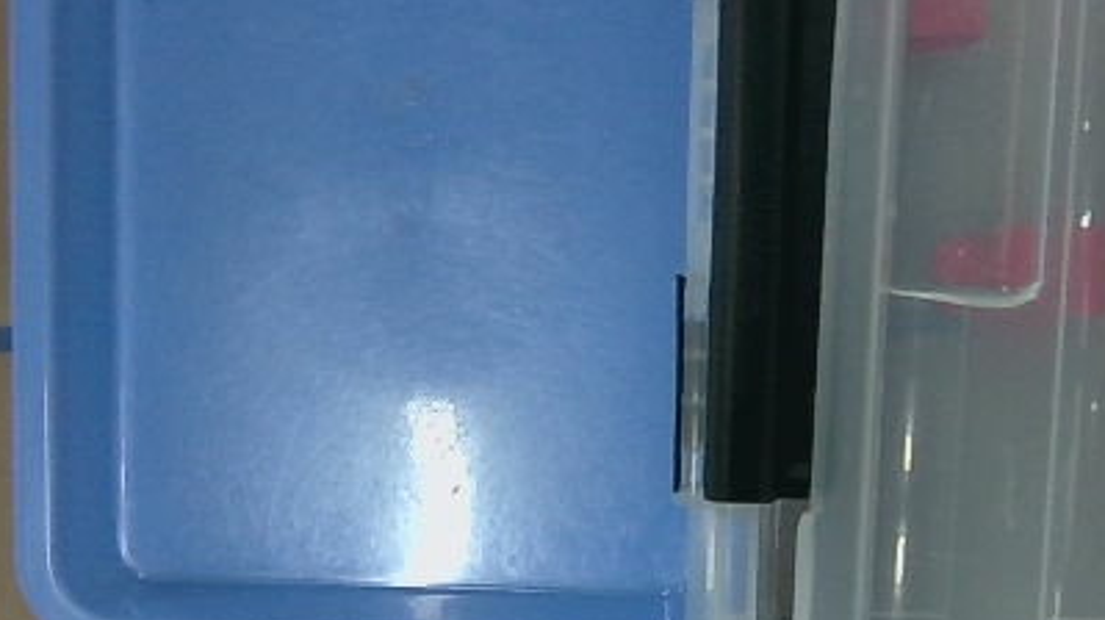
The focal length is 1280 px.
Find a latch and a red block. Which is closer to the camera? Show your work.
Latch: pixel (757, 139), depth ≈ 29.9 cm
Red block: pixel (1020, 261), depth ≈ 33.1 cm
Comparison: 29.9 < 33.1
Closer to the camera: latch
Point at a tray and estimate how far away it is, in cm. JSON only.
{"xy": [386, 222], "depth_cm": 46.7}
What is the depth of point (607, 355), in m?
0.473
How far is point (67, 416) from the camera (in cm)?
45.3
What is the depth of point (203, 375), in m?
0.470
